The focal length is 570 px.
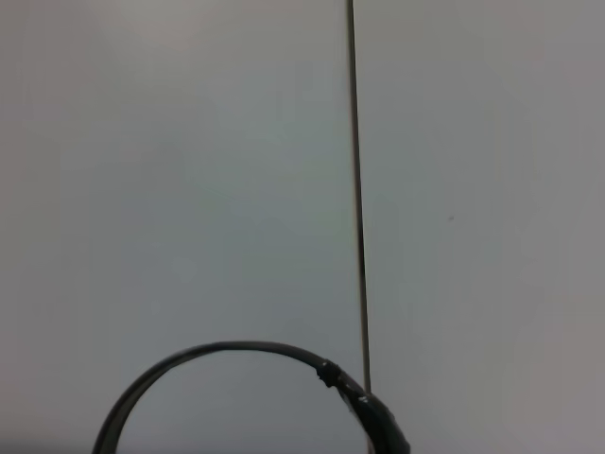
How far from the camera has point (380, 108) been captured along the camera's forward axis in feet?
1.646

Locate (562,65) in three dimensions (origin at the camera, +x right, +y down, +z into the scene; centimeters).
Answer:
(20.9, -13.4, 47.5)

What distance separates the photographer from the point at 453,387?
49.0cm

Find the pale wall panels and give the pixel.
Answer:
[190, 190]

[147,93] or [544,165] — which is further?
[147,93]

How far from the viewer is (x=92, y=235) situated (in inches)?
21.78

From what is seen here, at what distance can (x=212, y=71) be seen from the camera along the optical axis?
53.2 cm

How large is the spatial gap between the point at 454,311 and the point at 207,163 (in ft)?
0.846

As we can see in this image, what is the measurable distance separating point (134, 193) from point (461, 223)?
302 mm

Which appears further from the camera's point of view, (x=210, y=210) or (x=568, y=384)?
(x=210, y=210)

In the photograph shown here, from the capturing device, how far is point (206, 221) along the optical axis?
0.530m

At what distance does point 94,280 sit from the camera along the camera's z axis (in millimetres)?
552

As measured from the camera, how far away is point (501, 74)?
0.484m

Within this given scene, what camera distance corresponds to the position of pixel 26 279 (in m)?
0.566

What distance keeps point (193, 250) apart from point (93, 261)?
0.102 meters

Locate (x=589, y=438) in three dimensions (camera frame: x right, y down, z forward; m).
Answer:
(0.228, 0.171, 0.469)

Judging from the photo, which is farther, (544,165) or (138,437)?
(138,437)

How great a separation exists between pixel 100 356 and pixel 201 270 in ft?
0.425
